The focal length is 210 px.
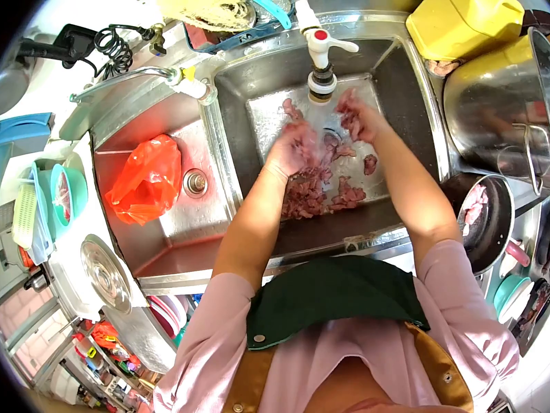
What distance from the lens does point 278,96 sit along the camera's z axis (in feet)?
2.115

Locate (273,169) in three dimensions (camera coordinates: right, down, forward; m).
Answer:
(-0.004, -0.073, 0.414)

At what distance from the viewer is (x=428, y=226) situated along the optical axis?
265mm

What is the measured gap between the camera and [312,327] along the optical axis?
8.43 inches

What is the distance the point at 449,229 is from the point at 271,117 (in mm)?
607

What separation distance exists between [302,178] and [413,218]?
432 millimetres

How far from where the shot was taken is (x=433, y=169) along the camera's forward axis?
1.302 ft

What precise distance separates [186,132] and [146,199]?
12.10 inches

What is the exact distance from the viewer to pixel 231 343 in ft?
0.617

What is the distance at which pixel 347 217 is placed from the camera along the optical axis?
2.227 feet

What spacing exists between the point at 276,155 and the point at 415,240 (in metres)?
0.299

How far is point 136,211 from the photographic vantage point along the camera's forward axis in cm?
48.3

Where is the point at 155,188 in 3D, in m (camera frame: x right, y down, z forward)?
(-0.497, -0.073, 0.772)

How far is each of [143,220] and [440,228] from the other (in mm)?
672

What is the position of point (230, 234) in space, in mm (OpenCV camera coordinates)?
(-74, 46, 347)

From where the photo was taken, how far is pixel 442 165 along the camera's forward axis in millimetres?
365

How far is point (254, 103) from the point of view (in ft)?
2.152
